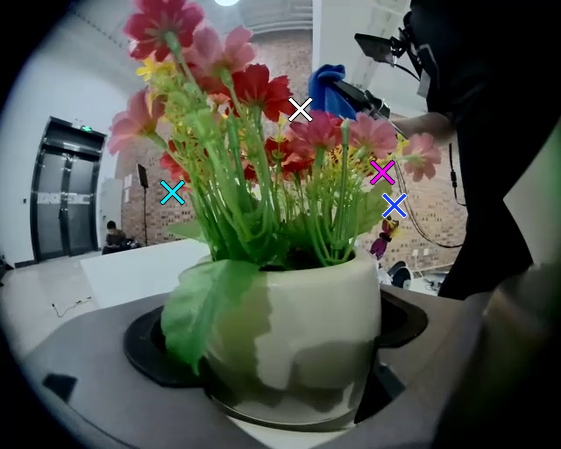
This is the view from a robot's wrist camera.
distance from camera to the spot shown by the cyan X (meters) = 1.75
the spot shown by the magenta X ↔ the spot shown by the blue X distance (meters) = 0.45
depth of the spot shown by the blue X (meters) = 1.40
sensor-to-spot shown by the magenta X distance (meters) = 1.40
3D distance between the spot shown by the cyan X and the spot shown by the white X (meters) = 2.30
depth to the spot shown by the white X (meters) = 1.47
